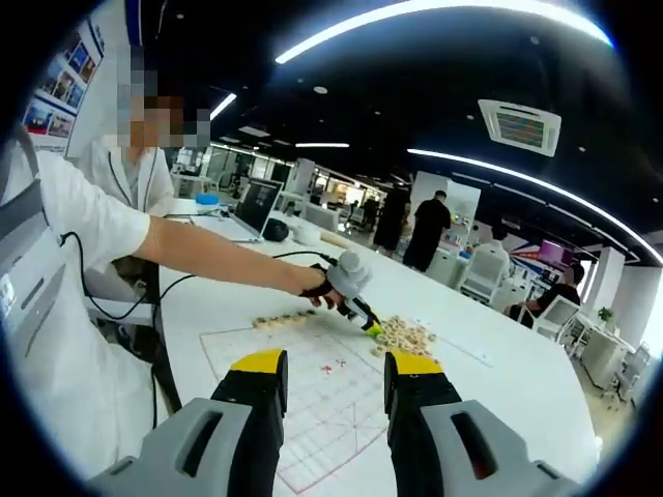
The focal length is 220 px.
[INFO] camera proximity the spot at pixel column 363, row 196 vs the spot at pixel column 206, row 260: The spot at pixel column 206, row 260
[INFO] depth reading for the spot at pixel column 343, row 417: 0.8 ft
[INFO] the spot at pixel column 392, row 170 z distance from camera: 15.9 ft
